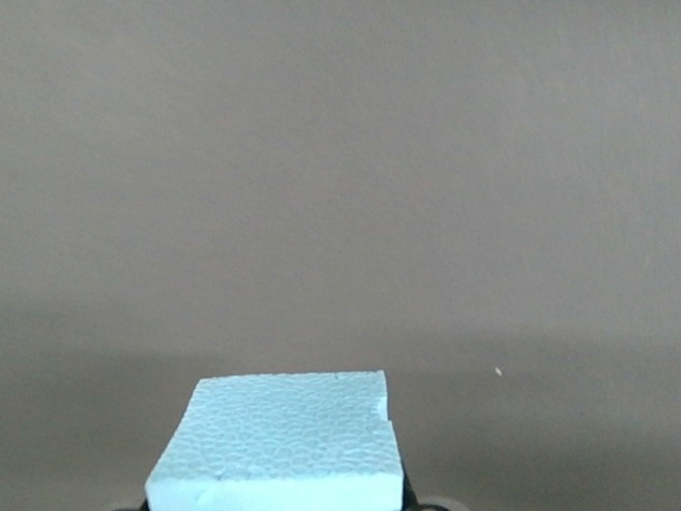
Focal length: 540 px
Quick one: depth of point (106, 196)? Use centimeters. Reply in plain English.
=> Close to 31.3cm.
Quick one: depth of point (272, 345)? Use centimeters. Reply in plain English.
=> Close to 32.7cm.
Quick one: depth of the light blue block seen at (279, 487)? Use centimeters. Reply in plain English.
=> Close to 11.0cm.
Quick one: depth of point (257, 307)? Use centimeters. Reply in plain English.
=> Close to 32.4cm.
